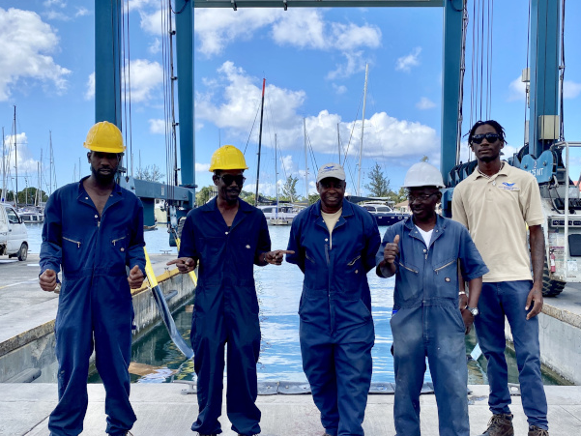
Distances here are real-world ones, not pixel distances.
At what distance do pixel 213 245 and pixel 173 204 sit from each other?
397 inches

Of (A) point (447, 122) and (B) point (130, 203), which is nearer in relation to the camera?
(B) point (130, 203)

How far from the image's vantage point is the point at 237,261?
136 inches

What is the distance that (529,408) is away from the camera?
3.34m

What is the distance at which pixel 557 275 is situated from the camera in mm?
8536

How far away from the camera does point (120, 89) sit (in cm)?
978

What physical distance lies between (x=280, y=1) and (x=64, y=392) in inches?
559

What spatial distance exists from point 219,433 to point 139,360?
6.50m

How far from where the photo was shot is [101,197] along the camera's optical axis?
3.50 metres

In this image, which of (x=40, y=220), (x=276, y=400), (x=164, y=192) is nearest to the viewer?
(x=276, y=400)

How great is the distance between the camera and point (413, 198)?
330cm

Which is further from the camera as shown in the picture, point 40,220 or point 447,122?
point 40,220

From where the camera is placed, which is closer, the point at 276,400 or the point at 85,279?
the point at 85,279

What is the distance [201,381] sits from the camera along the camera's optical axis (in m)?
3.49

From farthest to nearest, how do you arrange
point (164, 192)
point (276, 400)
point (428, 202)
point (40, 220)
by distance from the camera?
point (40, 220)
point (164, 192)
point (276, 400)
point (428, 202)

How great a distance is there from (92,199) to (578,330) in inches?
254

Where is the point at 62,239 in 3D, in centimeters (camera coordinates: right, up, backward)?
(-136, -13, -341)

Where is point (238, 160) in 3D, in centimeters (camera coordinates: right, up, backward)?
(-33, 36, -357)

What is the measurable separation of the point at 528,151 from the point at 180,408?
8.12m

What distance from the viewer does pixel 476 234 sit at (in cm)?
355

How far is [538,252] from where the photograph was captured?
3490 millimetres

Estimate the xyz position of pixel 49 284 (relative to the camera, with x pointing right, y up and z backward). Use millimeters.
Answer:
(-1386, -386, -3288)

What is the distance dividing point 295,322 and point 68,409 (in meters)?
9.60
